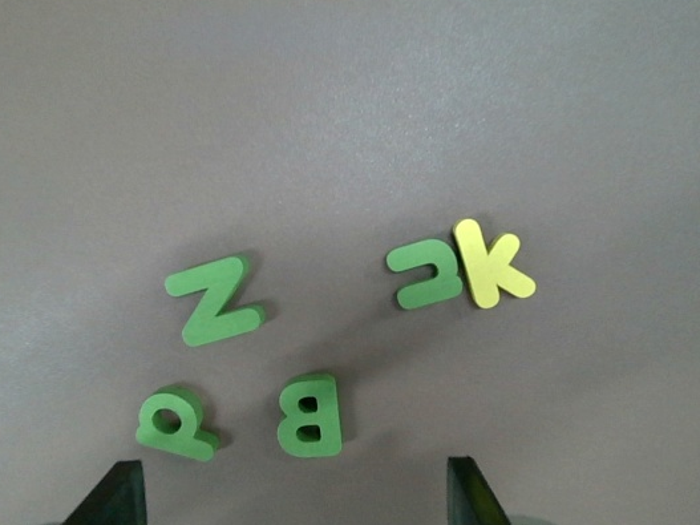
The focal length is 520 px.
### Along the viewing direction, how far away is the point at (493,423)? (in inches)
About 7.9in from the camera.

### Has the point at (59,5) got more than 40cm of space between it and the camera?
No

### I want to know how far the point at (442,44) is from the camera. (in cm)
Somewhere near 18.6cm.

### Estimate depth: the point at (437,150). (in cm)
19.1cm.

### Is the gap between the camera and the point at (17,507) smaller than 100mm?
No

